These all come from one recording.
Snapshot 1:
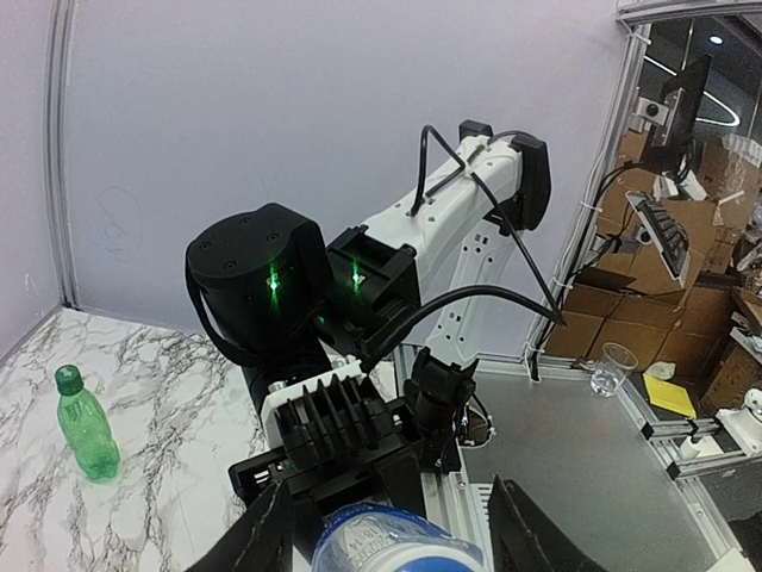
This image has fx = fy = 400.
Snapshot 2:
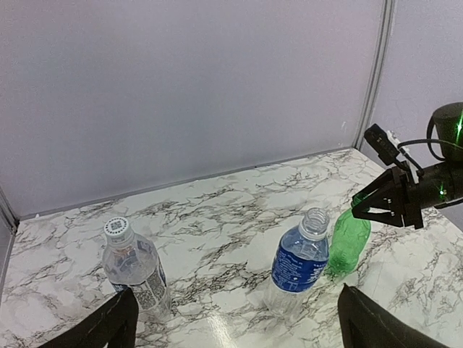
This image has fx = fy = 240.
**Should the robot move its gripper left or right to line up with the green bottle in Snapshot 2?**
right

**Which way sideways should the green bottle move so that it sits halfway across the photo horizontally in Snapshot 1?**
right

